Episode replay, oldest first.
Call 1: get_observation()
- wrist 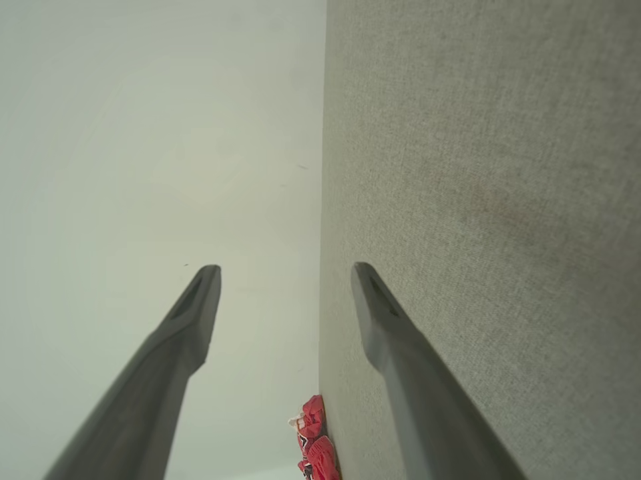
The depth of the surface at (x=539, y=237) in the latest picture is 122 mm.
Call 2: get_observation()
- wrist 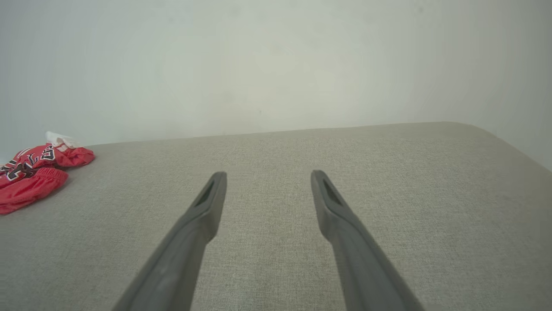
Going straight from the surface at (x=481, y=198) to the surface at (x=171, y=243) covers 333 mm.
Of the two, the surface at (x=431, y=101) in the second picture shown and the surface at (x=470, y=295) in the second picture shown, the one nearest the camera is the surface at (x=470, y=295) in the second picture shown.
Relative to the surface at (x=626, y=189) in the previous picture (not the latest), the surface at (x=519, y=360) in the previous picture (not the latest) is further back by 40 mm.
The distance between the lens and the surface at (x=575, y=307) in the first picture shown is 113 mm.
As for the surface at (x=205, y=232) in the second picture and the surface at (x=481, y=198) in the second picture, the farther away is the surface at (x=481, y=198) in the second picture.
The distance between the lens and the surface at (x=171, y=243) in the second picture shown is 68 mm.
